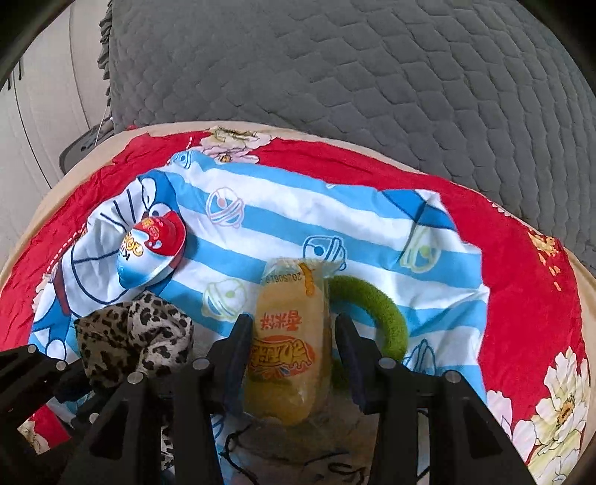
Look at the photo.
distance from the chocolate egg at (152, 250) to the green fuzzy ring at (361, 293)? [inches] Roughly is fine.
Approximately 6 inches.
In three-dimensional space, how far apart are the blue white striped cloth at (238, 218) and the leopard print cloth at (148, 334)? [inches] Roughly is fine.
Approximately 5 inches.
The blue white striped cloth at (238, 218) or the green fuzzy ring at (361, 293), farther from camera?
The blue white striped cloth.
